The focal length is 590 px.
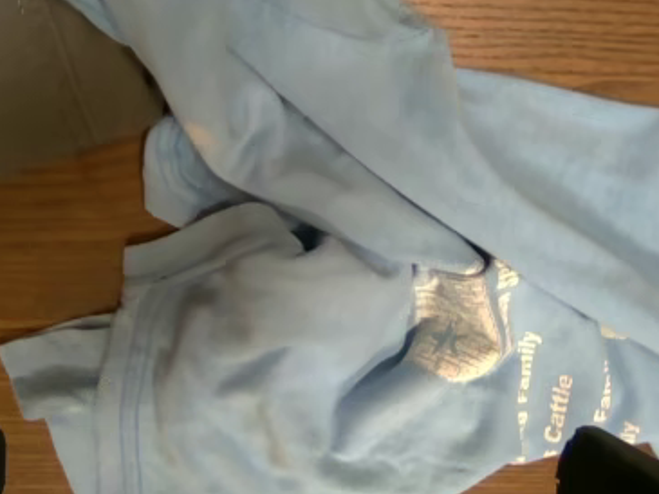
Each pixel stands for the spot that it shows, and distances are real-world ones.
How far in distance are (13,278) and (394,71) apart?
203 millimetres

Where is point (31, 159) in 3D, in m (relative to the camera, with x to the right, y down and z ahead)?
(-0.114, -0.034, 0.216)

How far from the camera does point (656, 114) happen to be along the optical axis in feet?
0.955

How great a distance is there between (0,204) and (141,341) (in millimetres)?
92

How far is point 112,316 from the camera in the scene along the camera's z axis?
11.17 inches

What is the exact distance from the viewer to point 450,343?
1.023ft

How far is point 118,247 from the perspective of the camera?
0.902ft

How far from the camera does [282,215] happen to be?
0.884 ft

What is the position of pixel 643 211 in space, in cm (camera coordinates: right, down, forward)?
(15.7, -1.8, 30.5)

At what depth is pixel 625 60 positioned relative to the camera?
11.09 inches

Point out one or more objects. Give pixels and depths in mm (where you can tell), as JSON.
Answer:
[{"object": "ribbed band", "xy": [130, 401]}, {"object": "white lettering", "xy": [558, 408], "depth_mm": 332}]

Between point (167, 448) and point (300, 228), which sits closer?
point (300, 228)

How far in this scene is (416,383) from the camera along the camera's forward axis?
0.313 metres

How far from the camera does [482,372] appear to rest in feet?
1.045

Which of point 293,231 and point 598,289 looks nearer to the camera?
point 293,231

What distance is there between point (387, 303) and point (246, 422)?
0.096 m

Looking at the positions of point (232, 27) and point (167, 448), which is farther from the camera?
point (167, 448)

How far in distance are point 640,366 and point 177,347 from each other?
24.8cm
